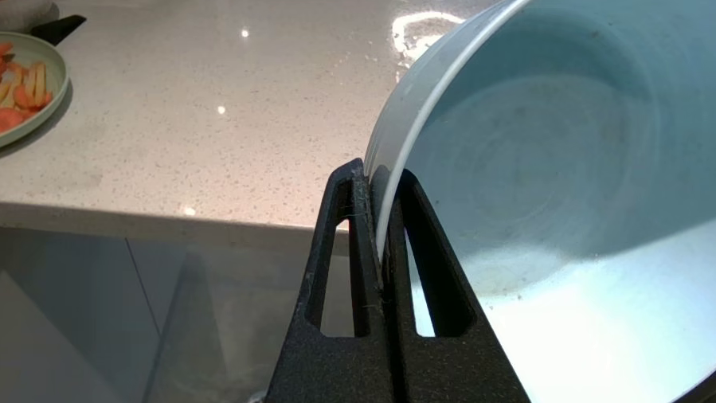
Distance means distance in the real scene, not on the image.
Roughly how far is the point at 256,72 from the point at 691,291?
0.504 metres

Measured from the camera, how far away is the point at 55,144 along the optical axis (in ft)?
1.569

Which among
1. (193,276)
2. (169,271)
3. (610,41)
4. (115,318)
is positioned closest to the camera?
(610,41)

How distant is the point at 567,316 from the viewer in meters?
0.212

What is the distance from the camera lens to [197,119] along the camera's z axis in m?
0.528

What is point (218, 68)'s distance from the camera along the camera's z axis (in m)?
0.594

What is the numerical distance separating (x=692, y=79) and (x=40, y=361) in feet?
2.301

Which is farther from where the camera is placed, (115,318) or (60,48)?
(115,318)

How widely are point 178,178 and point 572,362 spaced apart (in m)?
0.375

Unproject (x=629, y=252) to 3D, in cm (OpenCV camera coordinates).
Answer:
(10.8, 2.0, 21.4)

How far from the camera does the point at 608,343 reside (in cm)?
20.0

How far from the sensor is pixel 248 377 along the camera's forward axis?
3.879 feet

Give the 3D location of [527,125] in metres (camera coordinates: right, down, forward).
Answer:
(0.066, -0.030, 0.208)

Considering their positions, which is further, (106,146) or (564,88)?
(106,146)

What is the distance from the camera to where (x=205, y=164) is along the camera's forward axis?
19.12 inches

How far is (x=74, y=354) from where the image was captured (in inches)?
27.45

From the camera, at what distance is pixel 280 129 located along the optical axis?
1.755ft

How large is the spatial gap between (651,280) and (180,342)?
46.78 inches

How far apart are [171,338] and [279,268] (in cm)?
32.8

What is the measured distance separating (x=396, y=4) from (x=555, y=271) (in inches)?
24.48

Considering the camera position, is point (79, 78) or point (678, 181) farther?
point (79, 78)

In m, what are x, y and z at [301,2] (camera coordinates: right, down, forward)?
(-0.082, -0.281, 0.727)

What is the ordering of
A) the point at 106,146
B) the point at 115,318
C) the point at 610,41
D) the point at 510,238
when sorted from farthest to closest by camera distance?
the point at 115,318, the point at 106,146, the point at 510,238, the point at 610,41
